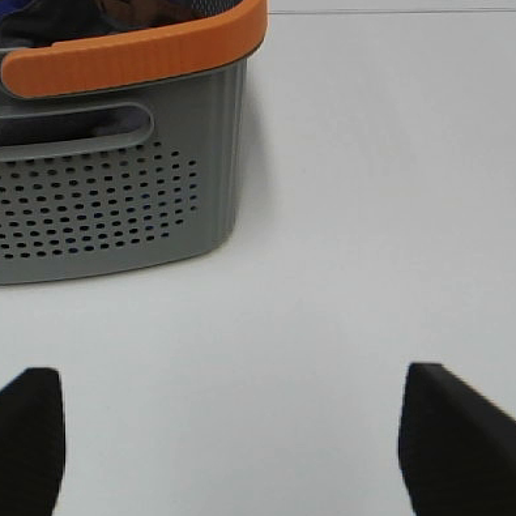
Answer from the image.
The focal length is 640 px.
How far does the arm still need to advance before the fingertips are even with the grey perforated basket at (62, 204)? 27.3 centimeters
What's the sideways correction so the jaws line up with the grey perforated basket at (62, 204)? 9.8 centimeters left
